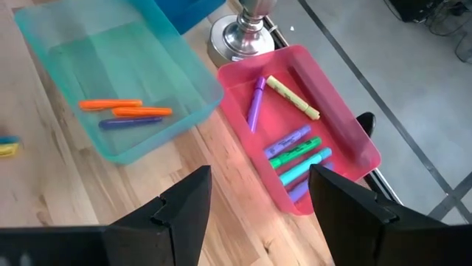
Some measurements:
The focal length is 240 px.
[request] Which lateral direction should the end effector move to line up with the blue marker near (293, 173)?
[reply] right
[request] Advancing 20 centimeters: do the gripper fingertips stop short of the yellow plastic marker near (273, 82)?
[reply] yes
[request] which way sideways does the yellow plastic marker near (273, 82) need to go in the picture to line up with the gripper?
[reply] left
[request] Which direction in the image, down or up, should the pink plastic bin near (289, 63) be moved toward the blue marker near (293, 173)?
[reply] down
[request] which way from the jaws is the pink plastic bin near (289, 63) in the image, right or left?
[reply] right
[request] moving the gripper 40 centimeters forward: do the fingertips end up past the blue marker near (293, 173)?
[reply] yes
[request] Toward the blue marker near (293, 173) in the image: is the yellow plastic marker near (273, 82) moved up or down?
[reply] down
